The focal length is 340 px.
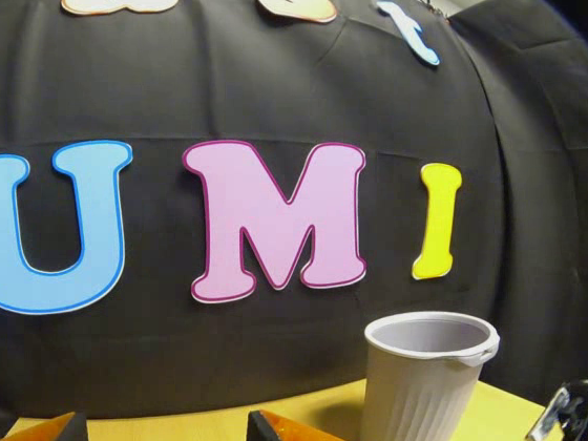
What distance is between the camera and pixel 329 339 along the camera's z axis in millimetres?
660

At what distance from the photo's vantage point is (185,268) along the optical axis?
51.5 centimetres

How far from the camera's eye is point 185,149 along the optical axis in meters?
0.512

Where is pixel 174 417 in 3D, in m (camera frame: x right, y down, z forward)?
(-0.222, 0.485, 0.578)

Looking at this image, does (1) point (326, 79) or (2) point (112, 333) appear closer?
(2) point (112, 333)

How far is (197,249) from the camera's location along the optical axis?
52.4 centimetres

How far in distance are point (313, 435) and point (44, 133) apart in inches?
21.78

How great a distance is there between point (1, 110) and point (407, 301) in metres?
0.918

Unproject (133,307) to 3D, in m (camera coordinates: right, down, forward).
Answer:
(-0.253, 0.159, 0.477)

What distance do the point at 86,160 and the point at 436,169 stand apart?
76.2 centimetres

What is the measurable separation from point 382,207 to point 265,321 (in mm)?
355

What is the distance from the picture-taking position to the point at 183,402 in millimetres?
535

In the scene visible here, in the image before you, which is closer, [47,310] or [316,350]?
[47,310]

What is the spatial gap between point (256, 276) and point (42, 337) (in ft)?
1.293

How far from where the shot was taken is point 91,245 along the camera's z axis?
0.438m

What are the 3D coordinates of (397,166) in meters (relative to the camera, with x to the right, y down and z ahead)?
(0.239, -0.137, 0.721)

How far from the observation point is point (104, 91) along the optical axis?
0.453 meters

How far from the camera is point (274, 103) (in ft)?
1.935

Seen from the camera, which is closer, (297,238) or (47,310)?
(47,310)

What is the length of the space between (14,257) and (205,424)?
54.0 centimetres

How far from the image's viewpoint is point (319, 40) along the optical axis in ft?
2.157
